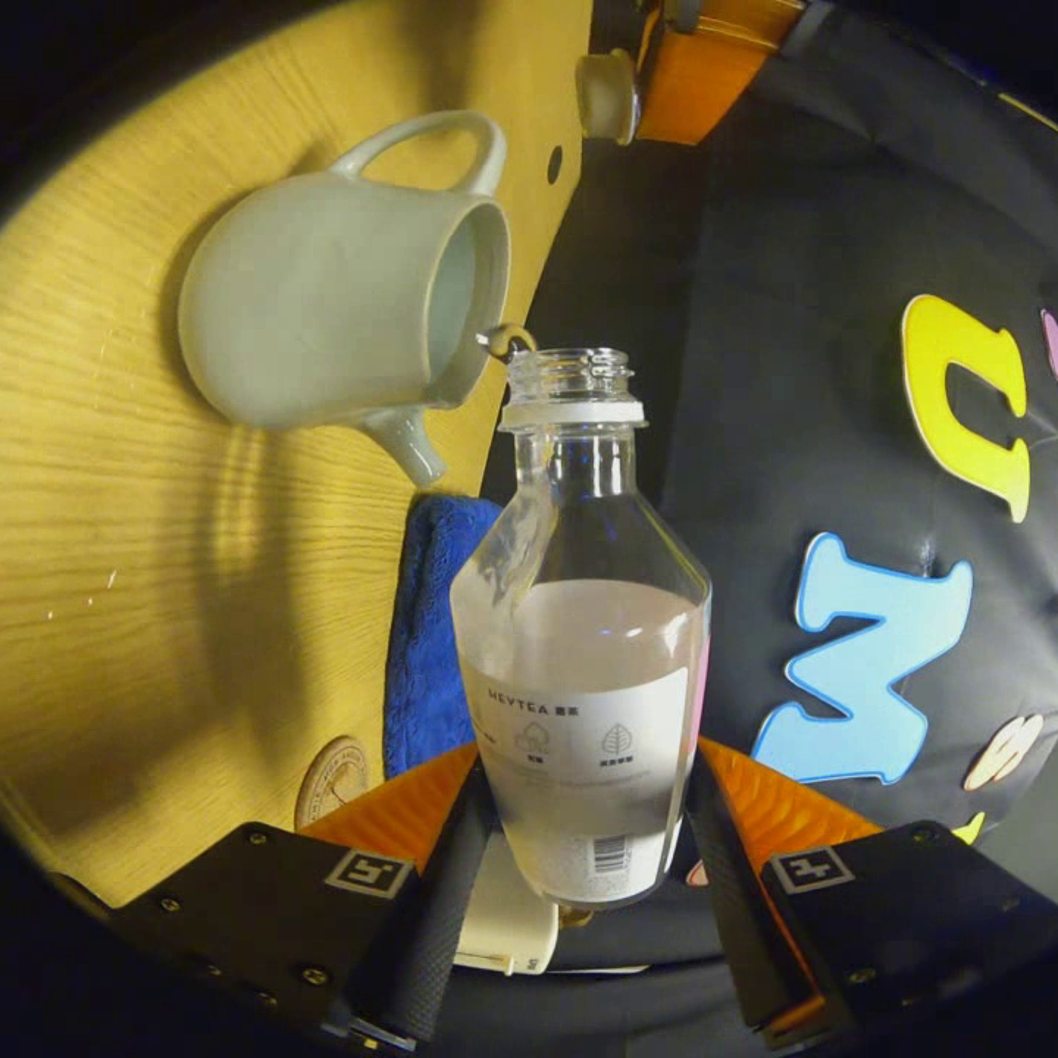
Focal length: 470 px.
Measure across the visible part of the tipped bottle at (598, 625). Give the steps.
Real size ≈ 5.4 cm
Edges: (457, 646), (710, 610)
Size in the image = sqrt((710 - 457)^2 + (646 - 610)^2) = 256 px
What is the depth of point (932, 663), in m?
0.462
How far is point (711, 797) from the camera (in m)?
0.102
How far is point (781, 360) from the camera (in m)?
0.415
